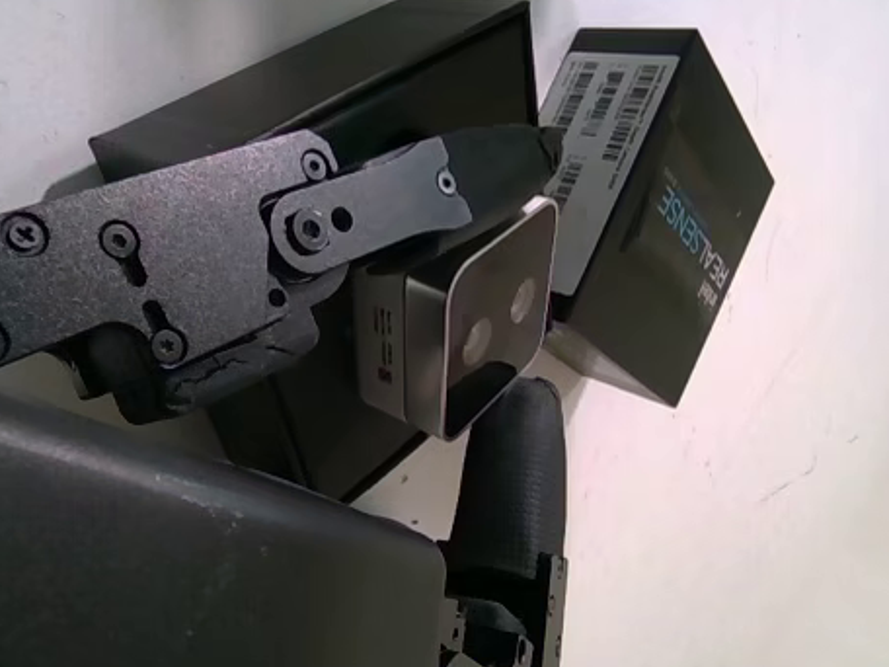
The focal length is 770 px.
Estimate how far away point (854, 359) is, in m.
0.553
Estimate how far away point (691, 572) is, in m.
0.435
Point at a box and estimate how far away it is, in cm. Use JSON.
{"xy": [661, 188], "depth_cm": 22.7}
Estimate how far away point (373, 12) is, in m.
0.183
